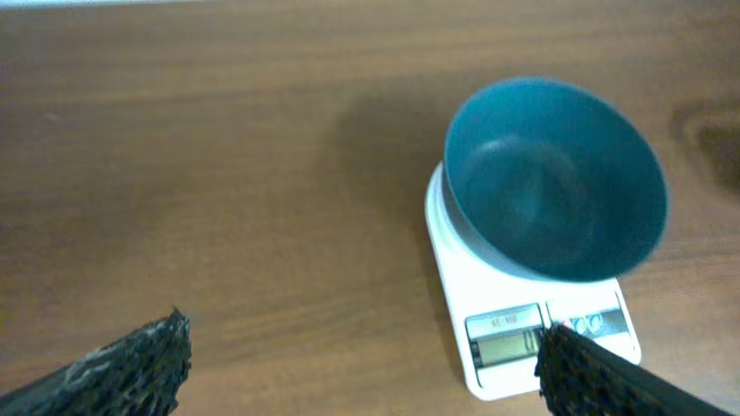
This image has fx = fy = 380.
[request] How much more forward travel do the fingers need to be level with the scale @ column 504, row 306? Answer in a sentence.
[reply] The fingertips would draw even with the scale @ column 504, row 306 after a forward move of 17.4 centimetres.
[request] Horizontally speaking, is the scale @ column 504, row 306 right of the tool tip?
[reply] Yep.
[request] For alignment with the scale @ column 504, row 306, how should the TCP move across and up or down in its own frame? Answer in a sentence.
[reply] To center the scale @ column 504, row 306 on the tool axis, the gripper moves 11.2 centimetres right and 13.9 centimetres down.
